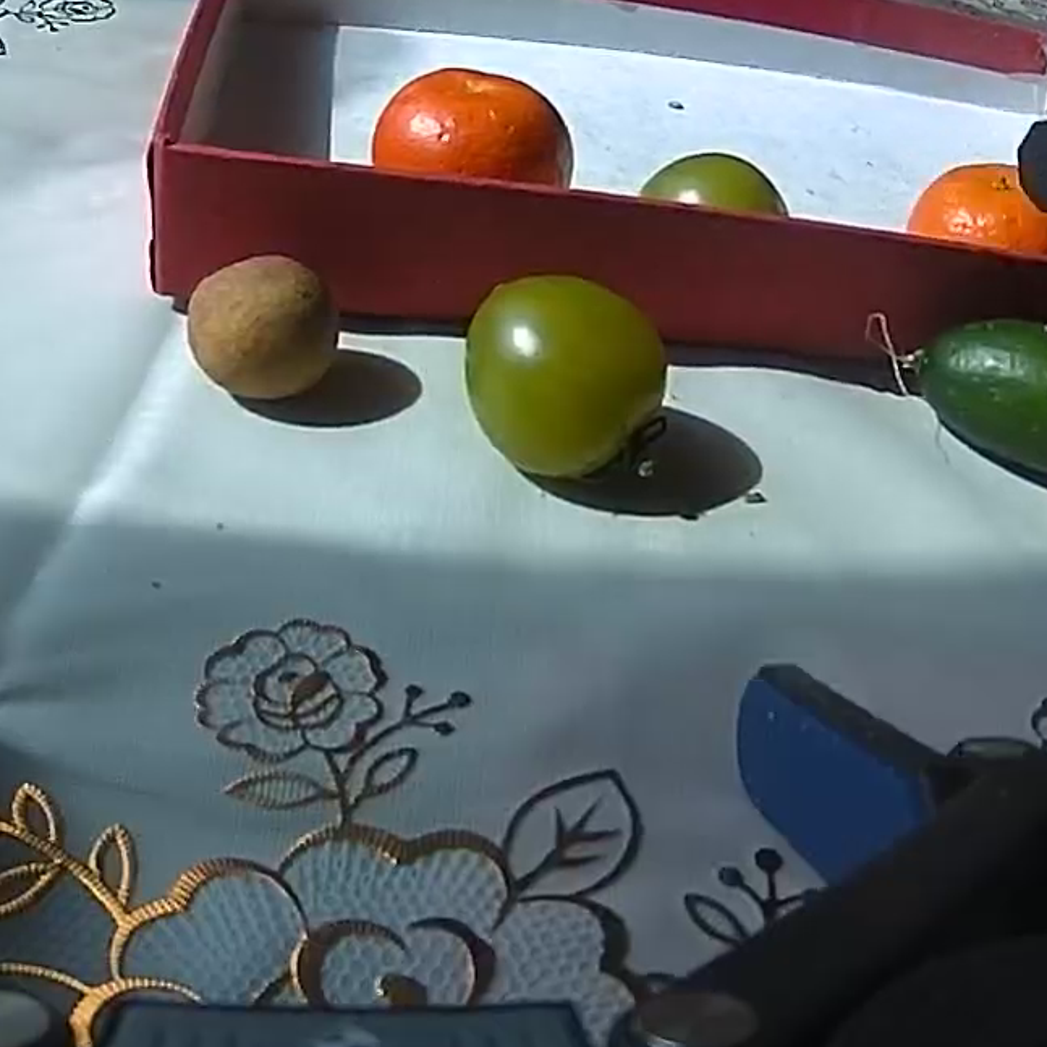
If you nudge a selection box from the brown round fruit seen at (x=262, y=327) to the green fruit seen at (x=559, y=356) on this image using arrow keys, do you press left or right? right
Which of the brown round fruit seen at (x=262, y=327) or the green fruit seen at (x=559, y=356) does not have the other one to its right, from the camera's view? the green fruit
